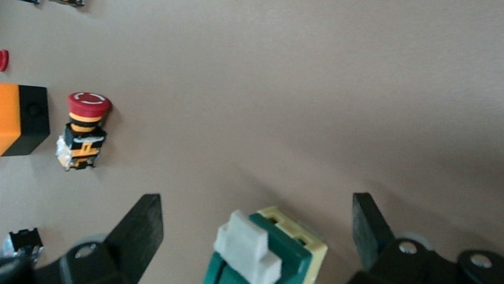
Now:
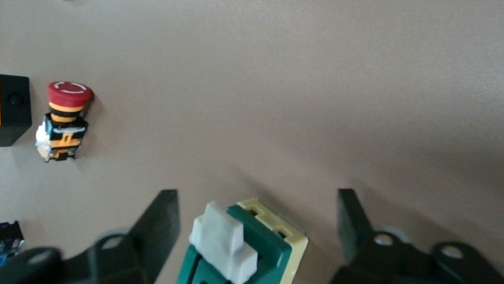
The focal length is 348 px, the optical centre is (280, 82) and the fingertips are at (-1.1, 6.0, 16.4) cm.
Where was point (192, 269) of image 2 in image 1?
[216, 275]
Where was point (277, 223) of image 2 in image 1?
[296, 231]
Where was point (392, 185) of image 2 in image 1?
[407, 188]
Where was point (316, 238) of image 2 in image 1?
[335, 245]
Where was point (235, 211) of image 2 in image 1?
[257, 219]
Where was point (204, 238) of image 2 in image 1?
[229, 246]
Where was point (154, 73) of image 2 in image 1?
[172, 83]
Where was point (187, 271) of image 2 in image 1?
[212, 277]
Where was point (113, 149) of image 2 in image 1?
[131, 157]
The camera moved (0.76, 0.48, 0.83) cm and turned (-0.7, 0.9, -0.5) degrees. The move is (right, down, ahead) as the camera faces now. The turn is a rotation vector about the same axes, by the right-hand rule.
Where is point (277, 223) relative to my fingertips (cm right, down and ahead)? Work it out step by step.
Same point in image 1: (296, 231)
Lens distortion: small, but the shift is too small to rely on once the turn is undone
Depth by eye ~ 19.6 cm
Right of the camera = (x - centre x) * depth / focal length = (277 - 280) * 19.6 / 348 = -0.2 cm
Down from the camera = (y - centre y) * depth / focal length = (223 - 82) * 19.6 / 348 = 7.9 cm
From the fingertips = (right, down, depth) - fingertips = (-0.2, 7.9, 19.6) - (-1.1, 6.0, 16.4) = (0.9, 1.9, 3.2) cm
Is that point where the fingertips would close? no
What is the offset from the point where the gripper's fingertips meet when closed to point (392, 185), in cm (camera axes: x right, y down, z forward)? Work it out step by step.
Same point in image 1: (407, 188)
Lens distortion: small
With the camera's turn undone = (407, 188) rotated by (0.7, -0.9, 0.5) degrees = (399, 184)
Disparity in x = 399 - 392 = 7 px, too small to triangulate
Depth by eye ~ 16.9 cm
Right of the camera = (x - centre x) * depth / focal length = (392 - 280) * 16.9 / 348 = 5.4 cm
Down from the camera = (y - centre y) * depth / focal length = (185 - 82) * 16.9 / 348 = 5.0 cm
From the fingertips = (right, down, depth) - fingertips = (5.4, 5.0, 16.9) - (-1.1, 6.0, 16.4) = (6.5, -1.0, 0.5) cm
Is that point where the fingertips would close? no
